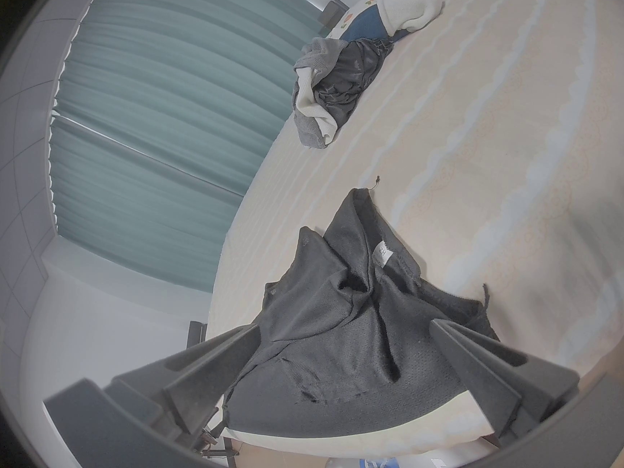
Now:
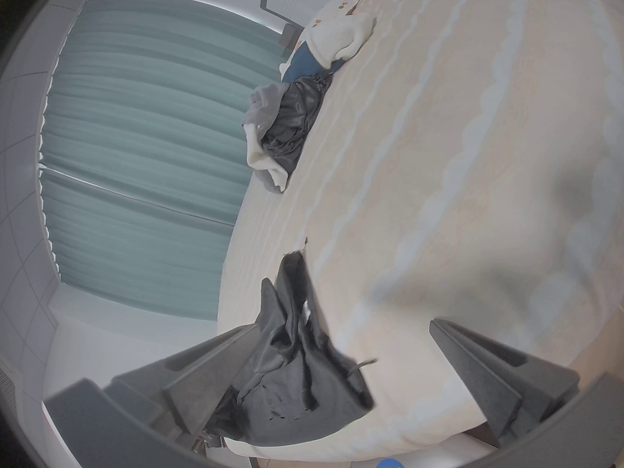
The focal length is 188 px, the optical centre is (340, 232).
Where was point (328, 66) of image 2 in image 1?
[391, 33]
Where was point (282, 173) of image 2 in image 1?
[331, 124]
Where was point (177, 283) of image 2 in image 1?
[175, 249]
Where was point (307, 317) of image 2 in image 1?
[385, 259]
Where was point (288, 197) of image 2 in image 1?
[338, 146]
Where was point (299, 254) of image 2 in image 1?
[367, 192]
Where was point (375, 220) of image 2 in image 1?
[493, 146]
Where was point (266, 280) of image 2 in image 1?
[305, 228]
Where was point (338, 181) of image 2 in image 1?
[426, 119]
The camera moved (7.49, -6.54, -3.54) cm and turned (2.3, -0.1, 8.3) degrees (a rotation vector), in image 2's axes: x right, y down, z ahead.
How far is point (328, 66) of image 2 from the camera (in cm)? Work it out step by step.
In image 1: (391, 33)
Lens distortion: too large to triangulate
Depth: about 31.8 cm
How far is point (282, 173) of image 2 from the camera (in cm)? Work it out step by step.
In image 1: (331, 124)
Lens distortion: too large to triangulate
Depth: about 36.0 cm
